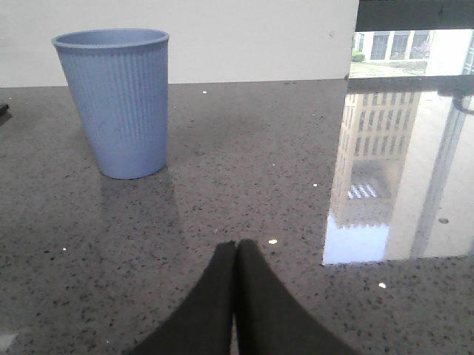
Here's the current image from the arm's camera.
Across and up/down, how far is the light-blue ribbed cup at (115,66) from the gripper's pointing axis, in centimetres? Shift 8.1 centimetres left and 5.0 centimetres up.
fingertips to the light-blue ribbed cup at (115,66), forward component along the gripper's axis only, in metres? I'd say 0.155 metres.
